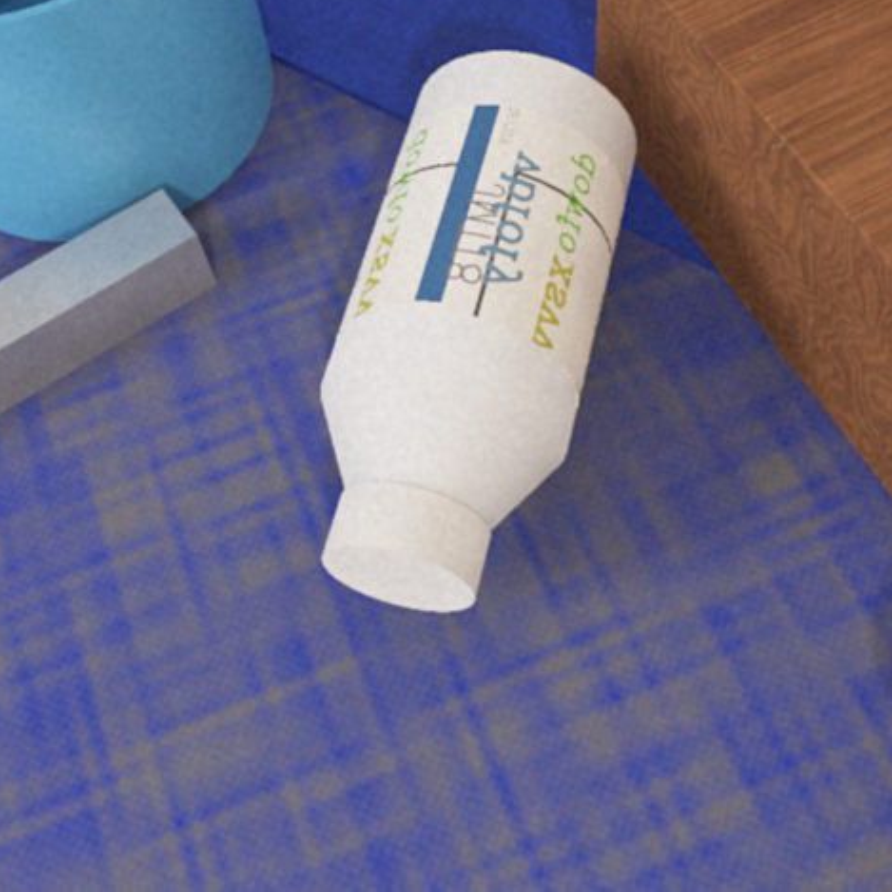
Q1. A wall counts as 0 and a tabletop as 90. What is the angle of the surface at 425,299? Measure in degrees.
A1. About 80 degrees

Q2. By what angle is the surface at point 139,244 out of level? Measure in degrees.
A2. About 0 degrees

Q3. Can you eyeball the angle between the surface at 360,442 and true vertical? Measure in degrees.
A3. About 41 degrees

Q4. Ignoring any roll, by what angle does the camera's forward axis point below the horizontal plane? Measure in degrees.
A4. About 63 degrees

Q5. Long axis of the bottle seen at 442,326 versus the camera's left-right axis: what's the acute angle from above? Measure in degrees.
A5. About 76 degrees

